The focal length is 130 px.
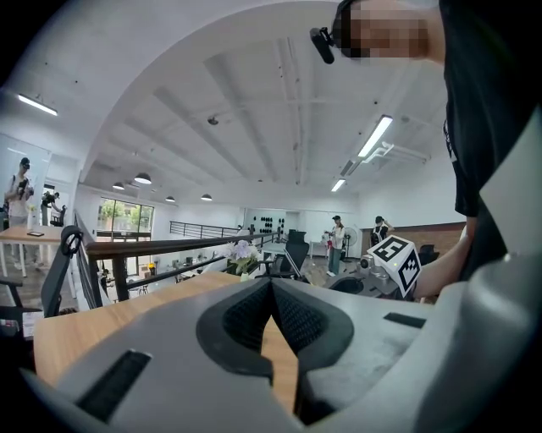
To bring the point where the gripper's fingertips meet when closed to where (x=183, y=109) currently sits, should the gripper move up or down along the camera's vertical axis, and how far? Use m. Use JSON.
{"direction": "up", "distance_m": 2.681}

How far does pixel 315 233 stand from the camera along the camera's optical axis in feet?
17.80

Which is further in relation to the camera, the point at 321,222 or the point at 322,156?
the point at 321,222

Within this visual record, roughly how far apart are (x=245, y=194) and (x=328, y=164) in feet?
12.45

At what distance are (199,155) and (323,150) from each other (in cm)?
432.7

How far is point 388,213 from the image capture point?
3.30 meters

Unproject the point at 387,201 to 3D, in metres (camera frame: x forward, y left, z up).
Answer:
(3.369, -3.898, 0.475)

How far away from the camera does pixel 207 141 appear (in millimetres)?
3363

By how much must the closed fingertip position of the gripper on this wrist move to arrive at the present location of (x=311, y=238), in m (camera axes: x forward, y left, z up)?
(5.309, -1.794, -0.958)

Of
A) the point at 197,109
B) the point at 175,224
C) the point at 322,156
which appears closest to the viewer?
the point at 197,109

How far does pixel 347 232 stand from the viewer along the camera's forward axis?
16.721 ft

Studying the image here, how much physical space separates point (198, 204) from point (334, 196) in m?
6.56

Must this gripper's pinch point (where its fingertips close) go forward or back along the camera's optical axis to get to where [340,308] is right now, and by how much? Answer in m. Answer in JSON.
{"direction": "back", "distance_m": 0.054}

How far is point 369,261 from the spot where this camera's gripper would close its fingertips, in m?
0.20

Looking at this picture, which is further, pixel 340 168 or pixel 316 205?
pixel 316 205

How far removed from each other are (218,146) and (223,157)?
1.677ft

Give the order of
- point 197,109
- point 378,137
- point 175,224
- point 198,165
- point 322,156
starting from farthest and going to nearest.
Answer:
point 175,224, point 198,165, point 322,156, point 197,109, point 378,137

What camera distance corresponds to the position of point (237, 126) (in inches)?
115.75

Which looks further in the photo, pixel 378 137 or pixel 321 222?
pixel 321 222

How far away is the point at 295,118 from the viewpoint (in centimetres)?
225.6

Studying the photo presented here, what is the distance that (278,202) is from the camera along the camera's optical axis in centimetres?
578.0

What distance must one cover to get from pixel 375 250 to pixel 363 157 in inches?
125.26

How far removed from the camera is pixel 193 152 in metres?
4.01

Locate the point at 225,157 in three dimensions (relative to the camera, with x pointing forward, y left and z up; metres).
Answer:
(4.263, 1.605, 2.113)

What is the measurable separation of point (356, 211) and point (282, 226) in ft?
11.50

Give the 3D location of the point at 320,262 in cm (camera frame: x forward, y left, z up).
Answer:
(453.7, -192.1, -178.5)

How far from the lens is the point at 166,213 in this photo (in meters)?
5.79
